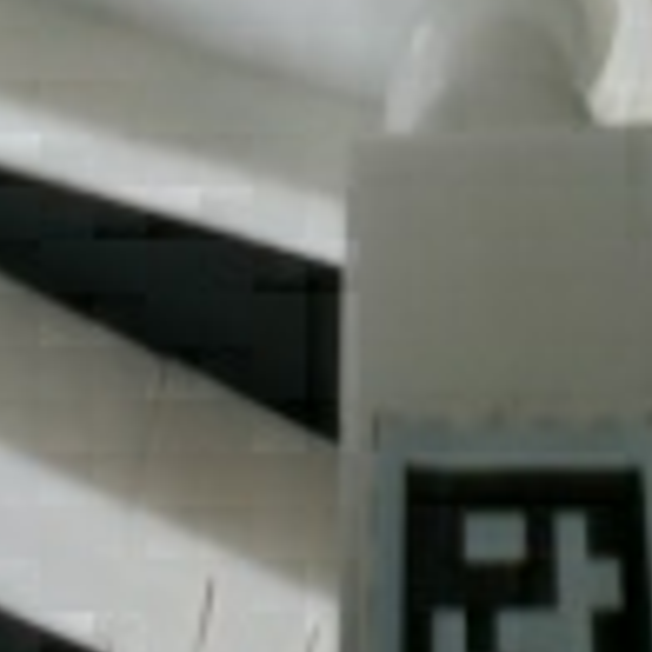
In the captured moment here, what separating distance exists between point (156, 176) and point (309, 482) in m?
0.057

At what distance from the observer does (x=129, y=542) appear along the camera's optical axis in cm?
20.6

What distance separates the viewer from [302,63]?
0.670ft

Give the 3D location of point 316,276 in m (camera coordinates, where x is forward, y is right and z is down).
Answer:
(0.223, -0.002, -0.006)

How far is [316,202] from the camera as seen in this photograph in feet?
0.601

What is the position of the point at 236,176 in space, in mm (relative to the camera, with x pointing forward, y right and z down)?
(183, -15, -14)

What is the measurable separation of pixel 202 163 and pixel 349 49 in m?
0.035

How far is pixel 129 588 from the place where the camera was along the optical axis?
0.209 metres

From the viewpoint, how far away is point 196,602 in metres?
0.209

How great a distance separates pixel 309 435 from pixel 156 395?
32 mm

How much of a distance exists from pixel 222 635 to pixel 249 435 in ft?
0.084

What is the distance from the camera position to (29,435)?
0.206 metres

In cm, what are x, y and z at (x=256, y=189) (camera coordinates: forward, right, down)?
(18.3, -1.2, -1.3)

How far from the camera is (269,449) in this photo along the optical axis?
22.5 cm

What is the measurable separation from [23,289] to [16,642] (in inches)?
2.18

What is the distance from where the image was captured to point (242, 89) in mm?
198

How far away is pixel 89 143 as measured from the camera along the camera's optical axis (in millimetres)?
184
